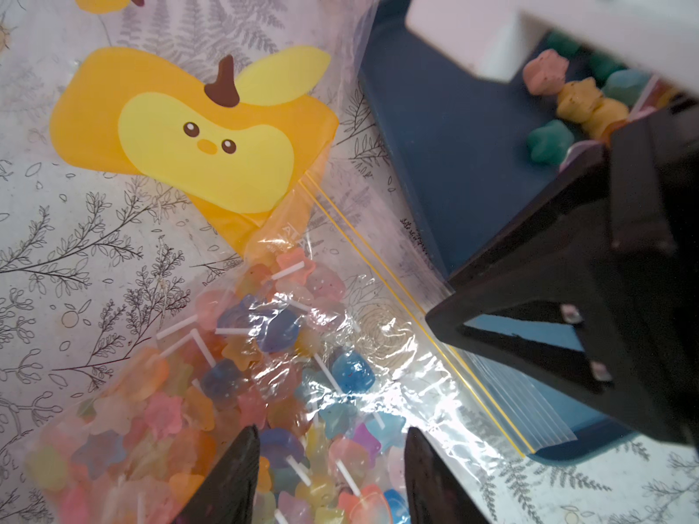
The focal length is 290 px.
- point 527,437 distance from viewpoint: 0.163 m
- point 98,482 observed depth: 0.131 m
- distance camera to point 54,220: 0.159 m
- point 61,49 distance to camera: 0.173 m
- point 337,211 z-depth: 0.175 m
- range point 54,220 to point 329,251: 0.157 m
